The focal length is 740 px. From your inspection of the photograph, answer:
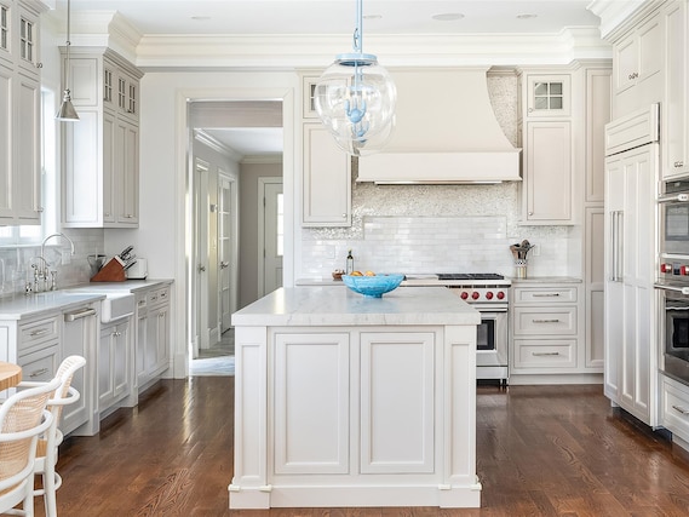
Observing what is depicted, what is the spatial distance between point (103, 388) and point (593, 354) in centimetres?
395

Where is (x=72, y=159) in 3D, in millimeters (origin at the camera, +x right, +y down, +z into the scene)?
(-2056, -750, 5606)

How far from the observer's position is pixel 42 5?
4511 mm

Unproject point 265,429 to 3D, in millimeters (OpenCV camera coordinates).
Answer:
(-364, 791, 3419)

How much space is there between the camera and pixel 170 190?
651cm

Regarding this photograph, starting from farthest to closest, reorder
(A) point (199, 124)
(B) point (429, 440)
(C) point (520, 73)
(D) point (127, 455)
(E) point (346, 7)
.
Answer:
1. (A) point (199, 124)
2. (C) point (520, 73)
3. (E) point (346, 7)
4. (D) point (127, 455)
5. (B) point (429, 440)

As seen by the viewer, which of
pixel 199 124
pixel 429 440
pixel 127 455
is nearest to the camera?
pixel 429 440

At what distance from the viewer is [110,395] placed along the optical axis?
16.4ft

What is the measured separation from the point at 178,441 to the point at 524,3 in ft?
12.7

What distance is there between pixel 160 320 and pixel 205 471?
99.7 inches

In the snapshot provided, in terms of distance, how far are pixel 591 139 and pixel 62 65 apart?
4.33 metres

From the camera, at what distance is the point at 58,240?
5.56 meters

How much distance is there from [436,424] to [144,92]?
4.42 meters

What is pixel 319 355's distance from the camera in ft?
11.3

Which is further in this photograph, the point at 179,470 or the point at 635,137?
the point at 635,137

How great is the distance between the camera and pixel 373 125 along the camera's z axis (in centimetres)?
348

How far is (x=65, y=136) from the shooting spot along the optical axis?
5.62 meters

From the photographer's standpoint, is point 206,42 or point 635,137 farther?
point 206,42

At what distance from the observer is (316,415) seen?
3.45 metres

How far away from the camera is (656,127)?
4400 mm

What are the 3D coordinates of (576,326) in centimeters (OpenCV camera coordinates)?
(198, 58, 622)

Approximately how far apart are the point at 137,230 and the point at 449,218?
279 cm

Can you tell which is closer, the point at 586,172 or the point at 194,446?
the point at 194,446
